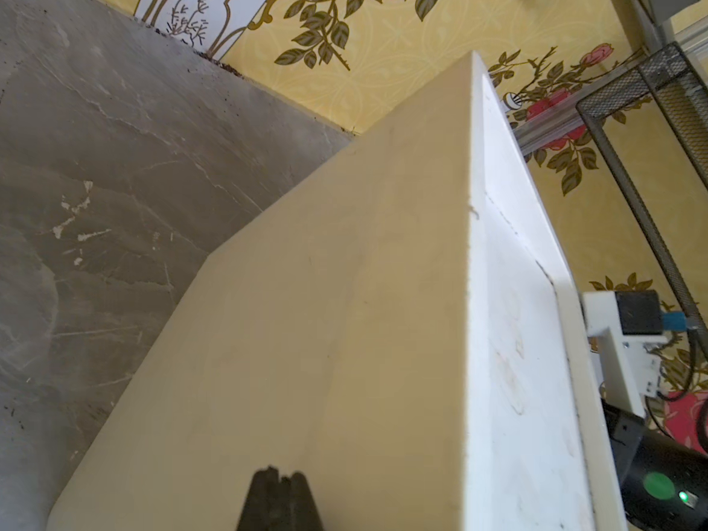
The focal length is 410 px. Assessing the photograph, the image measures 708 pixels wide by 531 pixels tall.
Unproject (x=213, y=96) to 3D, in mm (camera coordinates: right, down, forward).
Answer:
(-173, -195, 473)

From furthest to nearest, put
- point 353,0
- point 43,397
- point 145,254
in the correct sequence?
point 353,0, point 145,254, point 43,397

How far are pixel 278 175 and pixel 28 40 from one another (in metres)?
0.29

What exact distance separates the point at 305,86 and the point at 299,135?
0.274 ft

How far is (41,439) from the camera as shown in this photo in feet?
0.76

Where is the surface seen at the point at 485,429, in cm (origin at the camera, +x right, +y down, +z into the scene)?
(2.4, 2.9, 8.4)

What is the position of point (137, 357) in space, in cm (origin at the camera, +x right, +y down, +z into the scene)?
(-17.5, 7.0, 29.9)

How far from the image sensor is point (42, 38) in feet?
1.05

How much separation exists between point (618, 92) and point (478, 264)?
88.7 cm

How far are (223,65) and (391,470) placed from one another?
0.56 meters

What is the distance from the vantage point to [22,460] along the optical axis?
0.726ft

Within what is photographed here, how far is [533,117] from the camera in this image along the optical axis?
2.959 ft

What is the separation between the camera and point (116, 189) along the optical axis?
13.06 inches

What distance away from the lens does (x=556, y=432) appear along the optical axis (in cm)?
21.4

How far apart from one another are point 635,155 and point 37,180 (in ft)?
3.02

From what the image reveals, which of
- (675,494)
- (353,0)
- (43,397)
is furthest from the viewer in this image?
(353,0)

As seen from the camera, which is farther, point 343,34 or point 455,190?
point 343,34

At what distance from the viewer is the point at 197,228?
389 mm

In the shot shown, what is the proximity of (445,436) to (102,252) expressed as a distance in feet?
1.05

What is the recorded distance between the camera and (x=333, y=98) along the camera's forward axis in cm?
65.6

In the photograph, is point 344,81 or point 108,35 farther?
point 344,81

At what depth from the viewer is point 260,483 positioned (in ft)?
0.28
